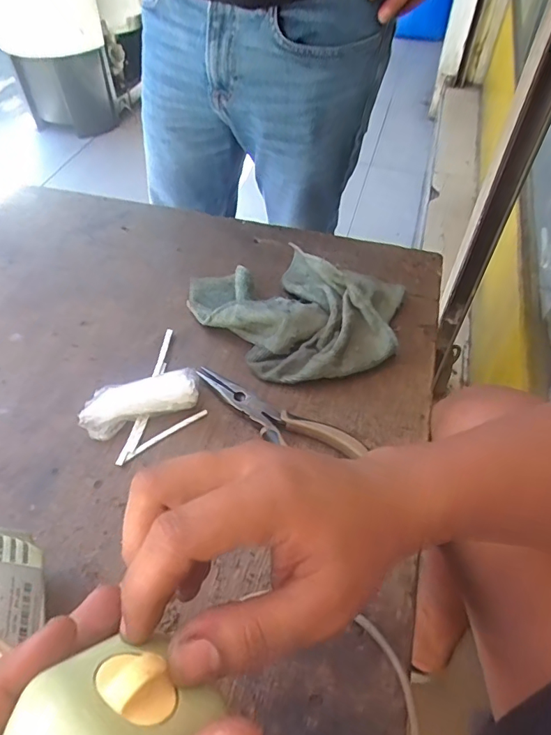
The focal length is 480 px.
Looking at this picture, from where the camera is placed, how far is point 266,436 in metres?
0.425

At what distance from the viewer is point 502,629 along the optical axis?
1.272 feet

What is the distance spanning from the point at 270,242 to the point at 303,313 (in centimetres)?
17.7

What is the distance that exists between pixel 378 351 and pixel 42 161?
2532 mm

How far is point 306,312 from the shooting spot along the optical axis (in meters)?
0.482

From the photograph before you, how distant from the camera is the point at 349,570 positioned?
0.647ft

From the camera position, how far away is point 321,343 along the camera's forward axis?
478 mm

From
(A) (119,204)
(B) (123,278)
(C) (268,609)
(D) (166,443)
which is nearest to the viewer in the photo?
(C) (268,609)

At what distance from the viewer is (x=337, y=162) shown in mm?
734

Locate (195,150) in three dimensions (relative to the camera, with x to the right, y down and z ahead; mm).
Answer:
(-127, -347, 768)

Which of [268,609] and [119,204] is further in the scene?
[119,204]

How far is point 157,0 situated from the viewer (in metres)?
0.634

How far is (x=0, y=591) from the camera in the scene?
26.6 cm

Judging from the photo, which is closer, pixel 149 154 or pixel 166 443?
pixel 166 443

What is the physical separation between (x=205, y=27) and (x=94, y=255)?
0.316 metres

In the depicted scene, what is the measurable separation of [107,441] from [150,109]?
0.564 meters

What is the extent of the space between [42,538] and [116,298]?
0.278 m

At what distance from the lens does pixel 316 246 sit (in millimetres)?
617

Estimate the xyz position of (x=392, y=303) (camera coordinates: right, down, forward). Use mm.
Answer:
(128, -70, 527)

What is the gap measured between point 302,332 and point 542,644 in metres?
0.323

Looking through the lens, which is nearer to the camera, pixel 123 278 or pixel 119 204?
pixel 123 278

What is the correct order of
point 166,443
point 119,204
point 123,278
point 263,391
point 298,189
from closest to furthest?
point 166,443 → point 263,391 → point 123,278 → point 119,204 → point 298,189

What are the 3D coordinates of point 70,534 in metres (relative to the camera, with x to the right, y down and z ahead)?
(-0.161, 0.131, 0.379)
